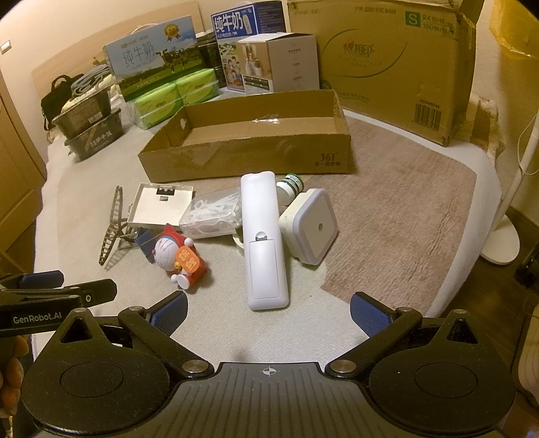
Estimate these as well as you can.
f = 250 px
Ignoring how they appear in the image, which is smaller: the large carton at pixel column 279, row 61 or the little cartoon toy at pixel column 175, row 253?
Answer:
little cartoon toy
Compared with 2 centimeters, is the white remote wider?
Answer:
Yes
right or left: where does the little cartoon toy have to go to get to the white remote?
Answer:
right
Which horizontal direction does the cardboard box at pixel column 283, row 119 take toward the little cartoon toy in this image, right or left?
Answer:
left
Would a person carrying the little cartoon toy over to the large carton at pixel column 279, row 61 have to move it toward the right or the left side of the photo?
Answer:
right
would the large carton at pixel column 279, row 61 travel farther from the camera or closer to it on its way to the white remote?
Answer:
closer
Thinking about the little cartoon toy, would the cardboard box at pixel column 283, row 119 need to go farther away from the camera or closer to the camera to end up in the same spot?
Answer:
closer
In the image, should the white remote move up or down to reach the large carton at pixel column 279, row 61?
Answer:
up
